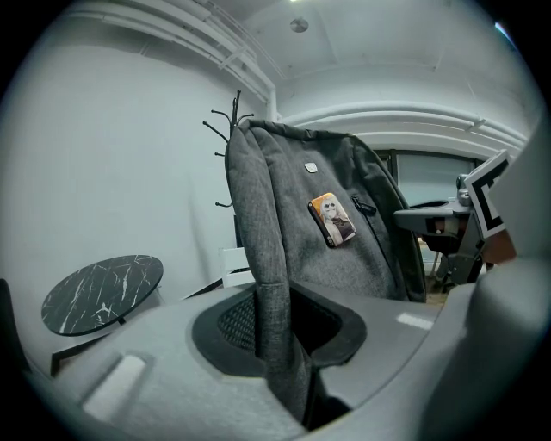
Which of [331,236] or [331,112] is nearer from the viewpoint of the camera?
[331,236]

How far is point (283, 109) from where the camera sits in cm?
174.2

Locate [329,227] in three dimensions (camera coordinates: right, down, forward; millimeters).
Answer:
(63, 11, 147)

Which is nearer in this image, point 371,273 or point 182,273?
point 371,273

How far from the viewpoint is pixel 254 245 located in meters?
0.09

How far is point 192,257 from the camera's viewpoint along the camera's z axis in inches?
47.87

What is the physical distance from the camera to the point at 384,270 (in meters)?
0.14

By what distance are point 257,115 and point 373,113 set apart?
1.86m

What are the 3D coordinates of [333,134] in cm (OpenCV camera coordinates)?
(10.9, -15.7, 20.8)

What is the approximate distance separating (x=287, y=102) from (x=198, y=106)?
4.476ft

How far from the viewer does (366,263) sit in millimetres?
138

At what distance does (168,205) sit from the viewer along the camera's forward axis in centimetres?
99.0

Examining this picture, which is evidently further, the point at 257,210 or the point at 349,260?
the point at 349,260

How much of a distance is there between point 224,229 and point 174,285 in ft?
2.79

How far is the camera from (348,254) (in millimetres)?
141

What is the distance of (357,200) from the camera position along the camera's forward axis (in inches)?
7.05

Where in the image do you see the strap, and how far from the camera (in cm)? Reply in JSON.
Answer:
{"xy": [273, 326], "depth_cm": 7.5}

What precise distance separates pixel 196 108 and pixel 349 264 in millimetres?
1856
